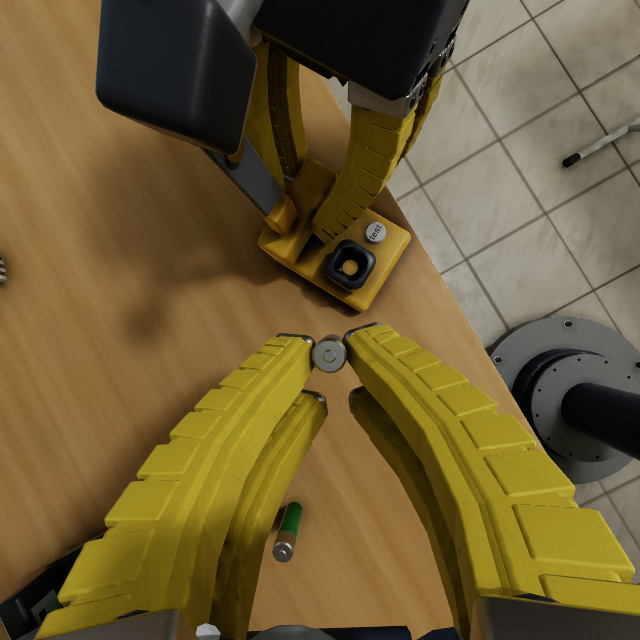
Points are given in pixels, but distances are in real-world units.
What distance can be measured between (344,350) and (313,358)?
1.3cm

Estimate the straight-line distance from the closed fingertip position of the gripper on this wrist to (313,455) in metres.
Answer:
0.143

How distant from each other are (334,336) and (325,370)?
0.026 metres

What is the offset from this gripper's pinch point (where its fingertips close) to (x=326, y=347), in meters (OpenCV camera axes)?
(-0.004, -0.015, -0.019)

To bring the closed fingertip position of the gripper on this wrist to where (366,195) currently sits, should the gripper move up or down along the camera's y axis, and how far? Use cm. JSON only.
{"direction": "up", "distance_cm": 9.0}

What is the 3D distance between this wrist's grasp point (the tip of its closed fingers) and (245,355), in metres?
0.138

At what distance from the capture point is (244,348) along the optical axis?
0.264 meters

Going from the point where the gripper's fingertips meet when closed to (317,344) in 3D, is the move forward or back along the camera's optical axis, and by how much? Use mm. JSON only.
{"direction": "back", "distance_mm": 18}

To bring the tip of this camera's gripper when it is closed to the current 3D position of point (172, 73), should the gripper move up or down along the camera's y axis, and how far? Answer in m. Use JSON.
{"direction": "up", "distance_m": 0.072}

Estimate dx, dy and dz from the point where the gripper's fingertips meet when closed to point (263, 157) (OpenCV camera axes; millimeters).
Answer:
(-40, -121, 40)

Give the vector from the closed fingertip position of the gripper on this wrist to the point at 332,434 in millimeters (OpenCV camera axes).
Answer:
(4, 68, 113)

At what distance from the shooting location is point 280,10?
10.9cm

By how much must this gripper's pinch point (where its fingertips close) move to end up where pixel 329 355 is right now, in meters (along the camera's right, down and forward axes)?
(-0.003, -0.012, -0.021)

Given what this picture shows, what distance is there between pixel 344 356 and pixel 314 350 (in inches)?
0.48

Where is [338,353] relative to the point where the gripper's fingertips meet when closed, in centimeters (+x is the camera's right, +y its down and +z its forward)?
(0.1, -1.2, -1.9)

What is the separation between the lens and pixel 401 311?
0.254 metres

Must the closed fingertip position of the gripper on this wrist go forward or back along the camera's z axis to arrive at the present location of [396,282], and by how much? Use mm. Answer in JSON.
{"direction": "forward", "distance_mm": 110}

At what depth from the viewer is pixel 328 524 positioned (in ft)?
0.842

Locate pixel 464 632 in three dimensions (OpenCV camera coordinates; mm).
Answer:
(31, 66, 67)

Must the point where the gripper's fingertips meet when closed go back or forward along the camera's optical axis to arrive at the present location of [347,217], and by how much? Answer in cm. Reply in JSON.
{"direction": "forward", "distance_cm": 4.0}
